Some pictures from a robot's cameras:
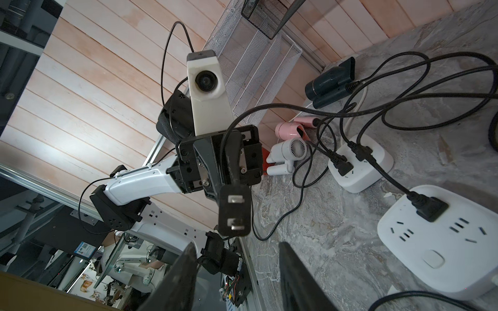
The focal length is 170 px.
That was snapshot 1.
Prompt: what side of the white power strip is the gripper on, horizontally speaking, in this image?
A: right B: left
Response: B

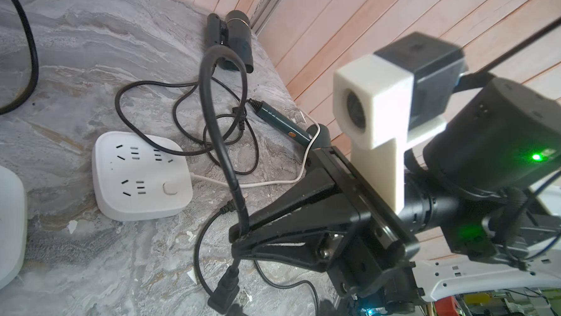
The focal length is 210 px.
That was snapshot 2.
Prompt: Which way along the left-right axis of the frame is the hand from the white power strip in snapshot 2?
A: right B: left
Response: A

